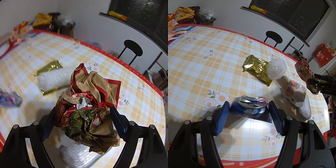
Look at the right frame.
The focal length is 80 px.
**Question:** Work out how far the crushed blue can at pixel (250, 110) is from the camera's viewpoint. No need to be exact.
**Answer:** That's 10cm.

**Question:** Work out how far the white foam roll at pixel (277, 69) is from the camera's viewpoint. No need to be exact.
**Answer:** That's 25cm.

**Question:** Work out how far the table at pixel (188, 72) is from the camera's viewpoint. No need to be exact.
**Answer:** That's 19cm.

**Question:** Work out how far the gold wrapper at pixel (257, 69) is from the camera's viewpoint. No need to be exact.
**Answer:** That's 29cm.

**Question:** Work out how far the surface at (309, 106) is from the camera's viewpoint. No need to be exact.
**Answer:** That's 31cm.

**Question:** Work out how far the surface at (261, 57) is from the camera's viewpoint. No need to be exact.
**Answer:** That's 38cm.

